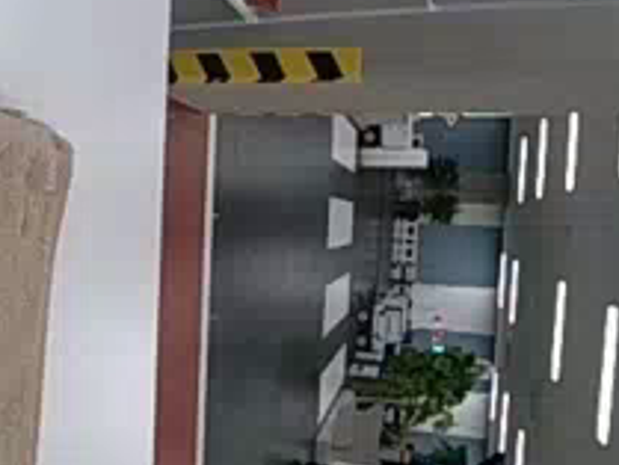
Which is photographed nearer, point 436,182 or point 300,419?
point 300,419

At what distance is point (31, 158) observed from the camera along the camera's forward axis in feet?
1.20

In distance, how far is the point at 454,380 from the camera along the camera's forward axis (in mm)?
9292

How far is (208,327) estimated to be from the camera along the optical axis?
10.699 feet

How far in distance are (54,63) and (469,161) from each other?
11782 millimetres

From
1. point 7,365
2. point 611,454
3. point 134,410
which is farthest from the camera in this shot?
point 611,454

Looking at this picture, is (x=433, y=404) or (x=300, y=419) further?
(x=433, y=404)

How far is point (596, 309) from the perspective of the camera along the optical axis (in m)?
6.70

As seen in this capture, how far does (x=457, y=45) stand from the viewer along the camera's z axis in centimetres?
198.7

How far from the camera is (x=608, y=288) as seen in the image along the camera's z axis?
6378mm

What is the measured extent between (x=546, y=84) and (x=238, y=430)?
2.70m

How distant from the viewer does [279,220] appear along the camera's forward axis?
4634mm

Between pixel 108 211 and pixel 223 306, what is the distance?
10.026 feet

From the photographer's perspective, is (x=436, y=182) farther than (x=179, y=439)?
Yes

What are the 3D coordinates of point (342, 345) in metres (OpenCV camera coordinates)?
(0.391, 1.423, 8.127)

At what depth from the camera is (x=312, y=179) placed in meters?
5.80

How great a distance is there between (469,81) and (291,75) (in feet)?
1.86

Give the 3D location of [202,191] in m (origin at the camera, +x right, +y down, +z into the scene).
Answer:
(-0.516, -0.197, 3.051)

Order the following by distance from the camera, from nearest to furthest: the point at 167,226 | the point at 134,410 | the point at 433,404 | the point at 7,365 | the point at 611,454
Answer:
the point at 7,365 < the point at 134,410 < the point at 167,226 < the point at 611,454 < the point at 433,404

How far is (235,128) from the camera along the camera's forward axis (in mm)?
3523

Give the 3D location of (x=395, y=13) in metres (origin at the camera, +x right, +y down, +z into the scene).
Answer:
(0.242, -0.631, 1.907)

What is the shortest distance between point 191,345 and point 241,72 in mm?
1418

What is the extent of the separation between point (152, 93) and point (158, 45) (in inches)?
1.75
